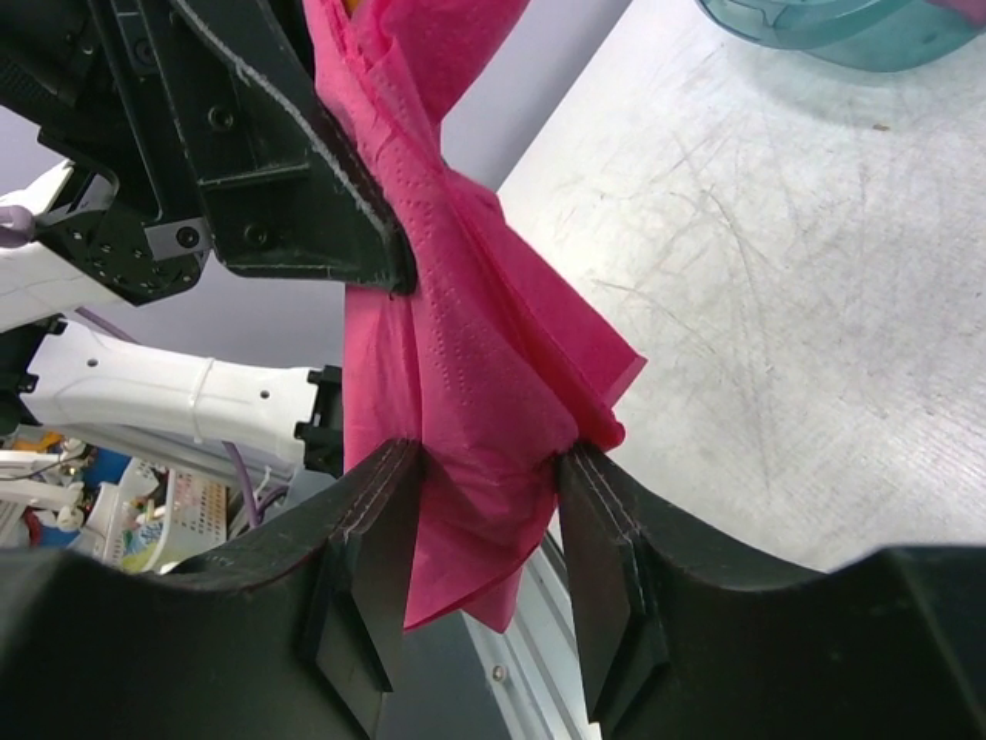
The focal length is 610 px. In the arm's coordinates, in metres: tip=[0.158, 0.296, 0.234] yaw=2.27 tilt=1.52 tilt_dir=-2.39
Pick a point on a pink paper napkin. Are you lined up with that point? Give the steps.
Pink paper napkin: at (495, 369)
Going straight down, the gripper lands at: (859, 613)
Error right in the image ≈ 0.030 m, after correcting for the viewing angle (in raw pixels, the point is left of the landing spot)
Error up in the image ≈ -0.004 m
Image right, in the arm's axes = (cos(yaw), sin(yaw)) = (cos(2.27), sin(2.27)) = (-0.644, 0.765)
Image up, in the arm's axes = (-sin(yaw), cos(yaw)) = (-0.765, -0.644)
Move = error right × image right + error up × image up = 0.030 × (-0.644, 0.765) + (-0.004) × (-0.765, -0.644) = (-0.016, 0.026) m
Goal = tip + move = (0.158, 0.296) + (-0.016, 0.026) = (0.142, 0.322) m
Length of the move = √((-0.016)² + 0.026²) = 0.031 m
Lined up (within 0.02 m)? 0.031 ≥ 0.02, so no
